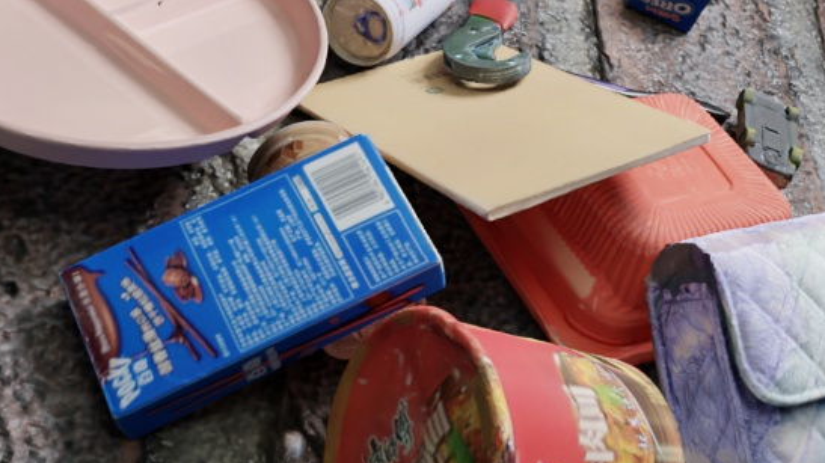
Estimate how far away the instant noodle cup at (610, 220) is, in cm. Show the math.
Opposite edges: (550, 339), (785, 180)
Physical size ≈ 16.2 cm
Size in pixels = √((785 − 550)² + (339 − 180)²) = 284 px
Focal length ≈ 1380 px
Depth = focal length × physical size ÷ size in pixels = 1380 × 16.2 ÷ 284 = 78.7 cm
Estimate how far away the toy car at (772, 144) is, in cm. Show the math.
Opposite edges: (775, 96), (776, 184)
Physical size ≈ 6.0 cm
Size in pixels = √((776 − 775)² + (184 − 96)²) = 88 px
Depth = focal length × physical size ÷ size in pixels = 1380 × 6.0 ÷ 88 = 94.1 cm
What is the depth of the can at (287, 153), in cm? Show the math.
Opposite edges: (305, 120), (331, 357)
Physical size ≈ 12.0 cm
Size in pixels = √((331 − 305)² + (357 − 120)²) = 238 px
Depth = focal length × physical size ÷ size in pixels = 1380 × 12.0 ÷ 238 = 69.6 cm
